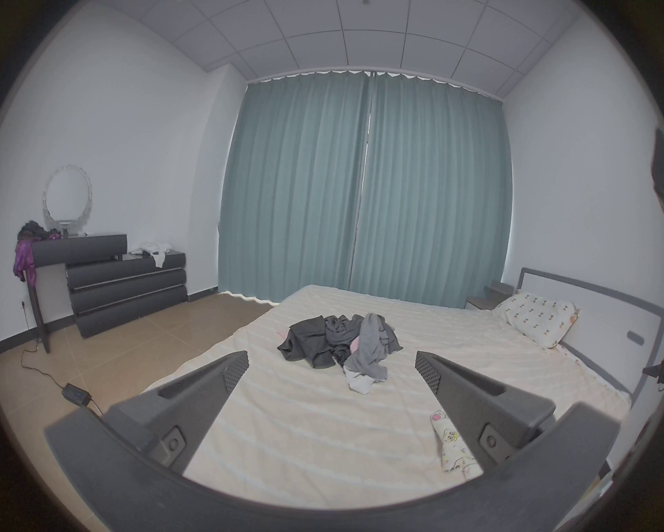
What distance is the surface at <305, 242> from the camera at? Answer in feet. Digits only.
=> 5.8
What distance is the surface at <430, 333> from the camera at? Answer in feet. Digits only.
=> 2.9
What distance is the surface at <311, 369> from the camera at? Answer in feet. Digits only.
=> 1.8
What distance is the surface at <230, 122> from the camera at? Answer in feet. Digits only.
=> 5.5
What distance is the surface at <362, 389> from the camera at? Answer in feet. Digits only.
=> 1.6
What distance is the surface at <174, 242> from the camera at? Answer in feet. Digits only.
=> 4.8
